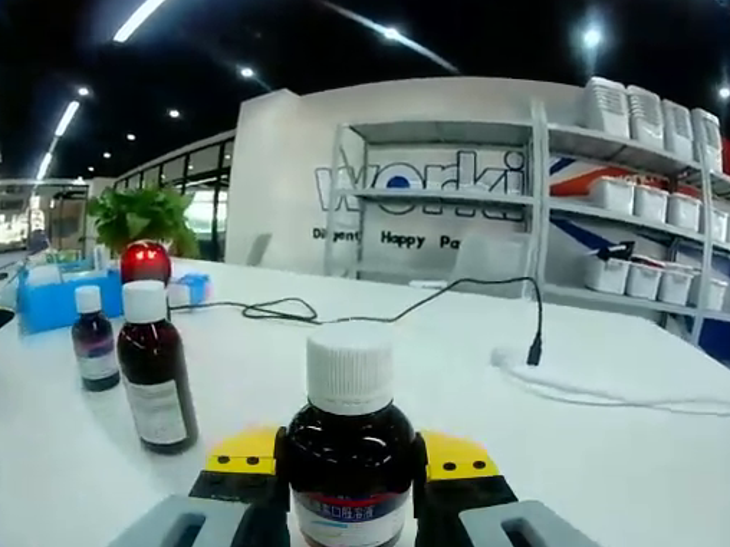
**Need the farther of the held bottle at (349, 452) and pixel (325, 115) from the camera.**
Pixel (325, 115) lies farther out.

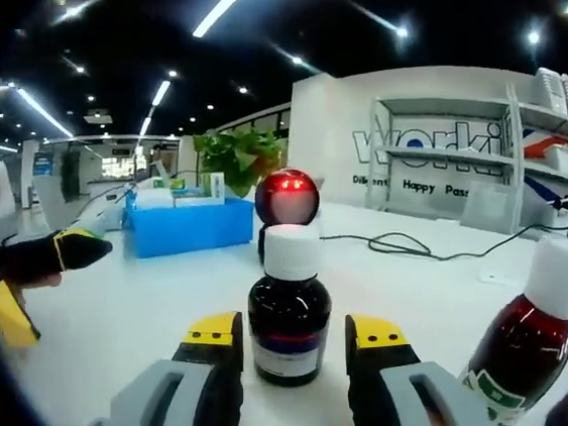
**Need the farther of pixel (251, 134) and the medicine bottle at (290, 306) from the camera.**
Pixel (251, 134) lies farther out.

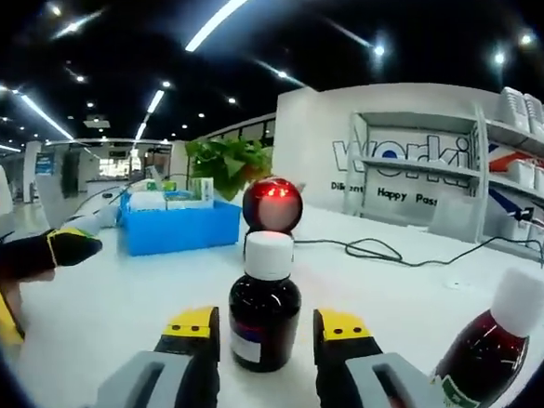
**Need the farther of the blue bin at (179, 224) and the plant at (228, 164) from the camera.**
The plant lies farther out.

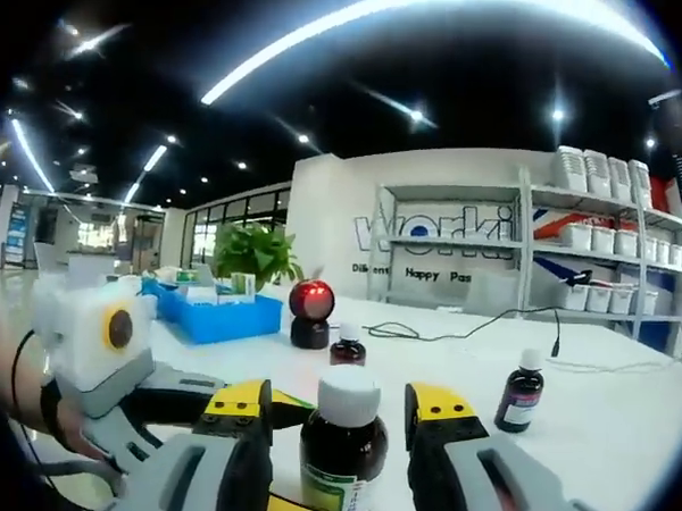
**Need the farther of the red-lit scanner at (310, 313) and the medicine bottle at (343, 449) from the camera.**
The red-lit scanner lies farther out.

